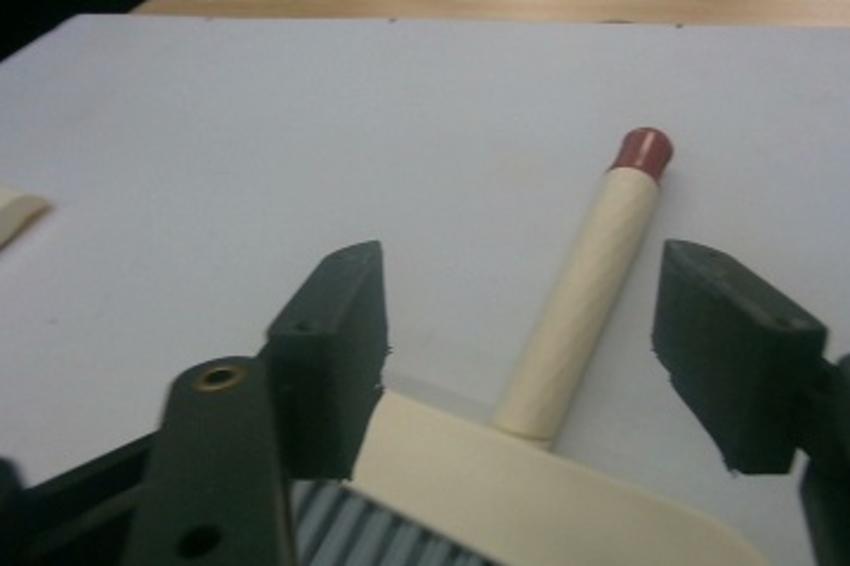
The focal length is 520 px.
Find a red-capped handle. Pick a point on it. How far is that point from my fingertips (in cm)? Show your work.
Where the fingertips would meet: pixel (526, 312), depth ≈ 11.2 cm
Red-capped handle: pixel (641, 147), depth ≈ 21.4 cm
Forward = object depth - fingertip depth = 21.4 - 11.2 = 10.2 cm
Right of the fingertips ≈ 5.6 cm
Down from the fingertips ≈ -6.3 cm
Total distance = sqrt(forward^2 + right^2 + down^2) = sqrt(10.2^2 + 5.6^2 + (-6.3)^2) = 13.2 cm
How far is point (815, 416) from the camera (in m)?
0.071
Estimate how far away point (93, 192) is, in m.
0.315
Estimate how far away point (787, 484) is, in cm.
14.4
